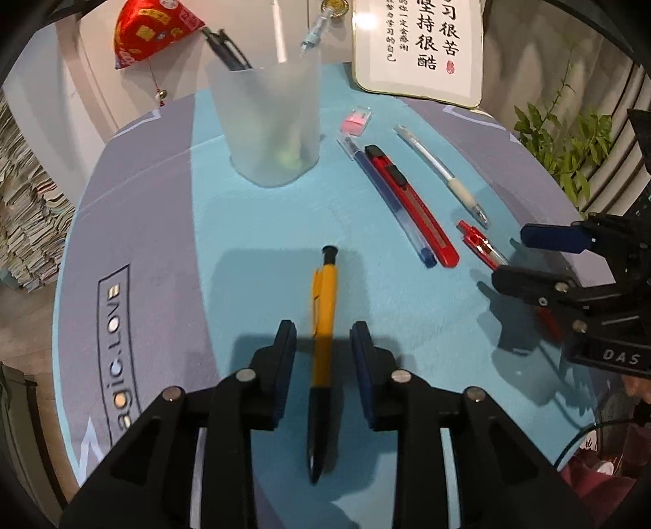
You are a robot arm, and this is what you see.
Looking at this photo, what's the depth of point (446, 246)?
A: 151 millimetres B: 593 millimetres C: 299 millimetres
A
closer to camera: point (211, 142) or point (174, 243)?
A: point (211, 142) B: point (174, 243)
B
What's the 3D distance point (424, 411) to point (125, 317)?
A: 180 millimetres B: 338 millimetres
A
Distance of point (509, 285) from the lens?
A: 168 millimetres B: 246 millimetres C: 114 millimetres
C
